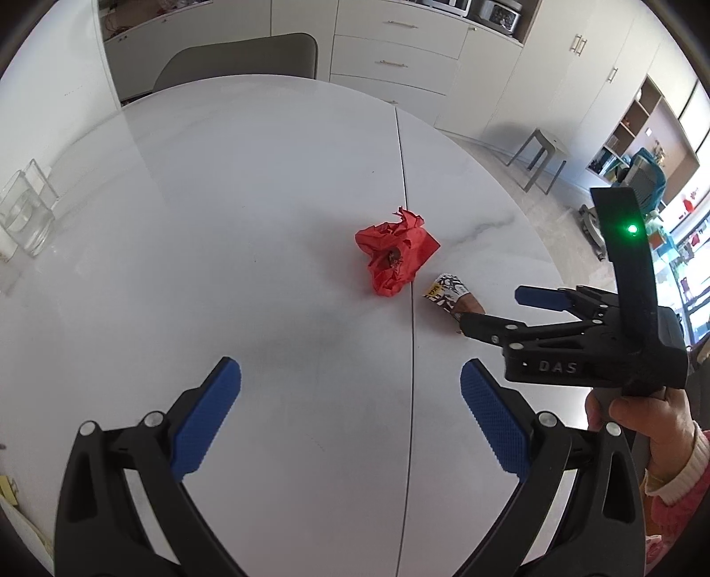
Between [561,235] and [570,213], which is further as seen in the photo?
[570,213]

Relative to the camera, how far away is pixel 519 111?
1415 mm

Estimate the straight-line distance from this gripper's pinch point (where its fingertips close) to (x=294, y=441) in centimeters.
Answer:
10.0

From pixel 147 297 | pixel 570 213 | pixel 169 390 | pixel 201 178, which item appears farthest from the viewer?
pixel 570 213

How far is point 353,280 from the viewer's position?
0.244m

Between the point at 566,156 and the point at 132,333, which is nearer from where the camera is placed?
the point at 132,333

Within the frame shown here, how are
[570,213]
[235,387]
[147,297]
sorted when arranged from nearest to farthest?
[235,387], [147,297], [570,213]

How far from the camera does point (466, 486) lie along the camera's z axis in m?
0.170

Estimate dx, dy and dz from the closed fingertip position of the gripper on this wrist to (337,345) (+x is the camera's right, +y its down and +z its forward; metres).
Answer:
(-0.009, 0.010, 0.086)

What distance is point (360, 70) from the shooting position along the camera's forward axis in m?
1.358

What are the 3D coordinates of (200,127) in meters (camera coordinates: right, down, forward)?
(-0.242, -0.262, 0.337)

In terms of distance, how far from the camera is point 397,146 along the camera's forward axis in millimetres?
349

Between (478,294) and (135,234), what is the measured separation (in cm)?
38.3

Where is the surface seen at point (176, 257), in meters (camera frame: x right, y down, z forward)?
(-0.173, -0.032, 0.232)

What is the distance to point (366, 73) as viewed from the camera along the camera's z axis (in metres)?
1.379

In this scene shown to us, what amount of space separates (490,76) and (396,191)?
6.019ft

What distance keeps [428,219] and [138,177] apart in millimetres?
398

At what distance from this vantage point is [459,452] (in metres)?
0.184

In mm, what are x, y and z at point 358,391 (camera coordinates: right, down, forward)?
(7, 79, 201)

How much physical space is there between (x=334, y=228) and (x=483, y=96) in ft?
6.417

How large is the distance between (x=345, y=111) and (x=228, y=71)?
37.1cm

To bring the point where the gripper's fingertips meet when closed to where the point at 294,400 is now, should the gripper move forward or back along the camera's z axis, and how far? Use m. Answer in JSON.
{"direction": "forward", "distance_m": 0.062}

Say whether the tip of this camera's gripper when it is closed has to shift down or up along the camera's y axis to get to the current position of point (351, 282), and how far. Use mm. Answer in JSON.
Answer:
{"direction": "up", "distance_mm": 41}

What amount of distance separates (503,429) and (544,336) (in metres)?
0.081

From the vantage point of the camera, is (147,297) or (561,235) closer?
(147,297)

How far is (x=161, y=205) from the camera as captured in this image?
0.259 meters

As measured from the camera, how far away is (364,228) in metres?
0.272
